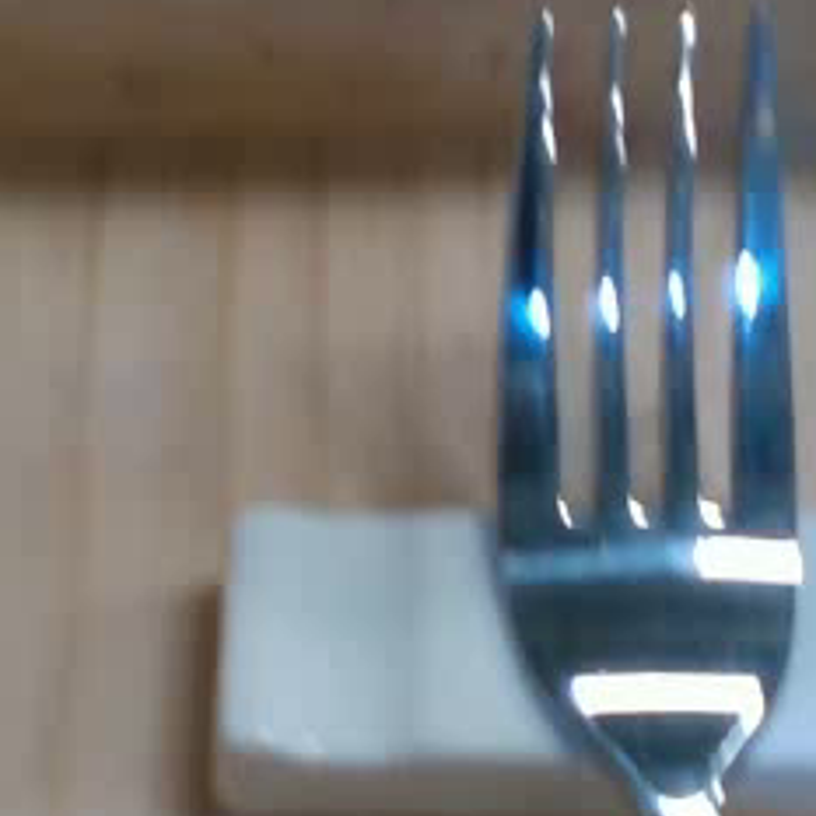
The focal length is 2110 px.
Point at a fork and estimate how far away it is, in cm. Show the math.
Position in the image: (649, 621)
Edges: (530, 665), (782, 665)
Size in the image = 782 - 530 = 252 px
Real size: about 2.6 cm
Depth = focal length * real size / size in the image = 2110 * 2.6 / 252 = 21.8 cm
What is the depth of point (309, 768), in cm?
22.8
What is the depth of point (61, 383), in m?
0.266
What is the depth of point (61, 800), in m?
0.241
